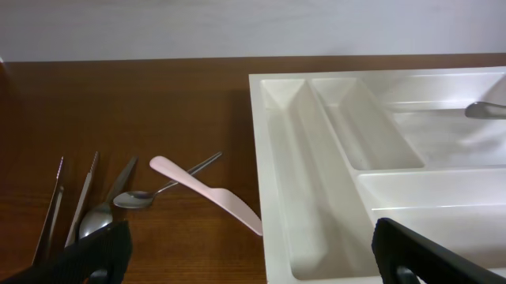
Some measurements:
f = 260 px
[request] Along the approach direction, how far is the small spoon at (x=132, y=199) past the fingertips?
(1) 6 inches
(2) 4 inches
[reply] 1
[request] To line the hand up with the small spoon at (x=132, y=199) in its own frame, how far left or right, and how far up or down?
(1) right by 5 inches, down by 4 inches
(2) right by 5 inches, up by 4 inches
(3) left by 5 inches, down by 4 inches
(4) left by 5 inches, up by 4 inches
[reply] 3
